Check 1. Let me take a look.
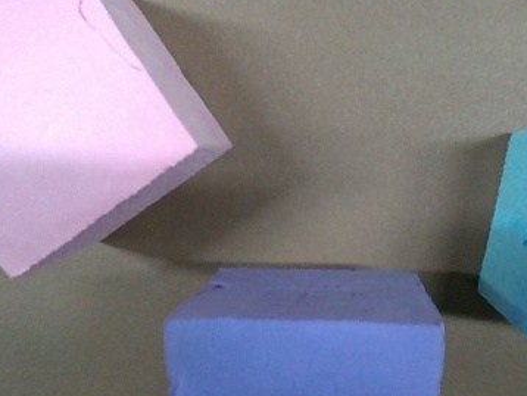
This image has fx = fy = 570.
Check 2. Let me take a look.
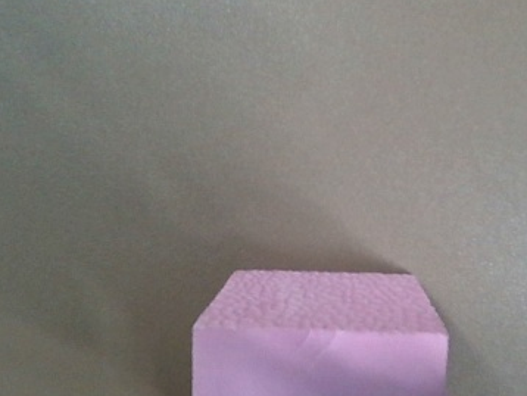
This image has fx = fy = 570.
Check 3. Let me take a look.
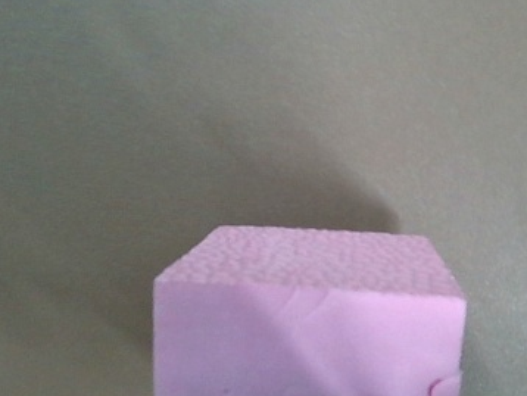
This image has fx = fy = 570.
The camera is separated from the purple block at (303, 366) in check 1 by twelve centimetres.
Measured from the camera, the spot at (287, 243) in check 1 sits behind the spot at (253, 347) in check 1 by nine centimetres.
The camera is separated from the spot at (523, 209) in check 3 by seventeen centimetres.
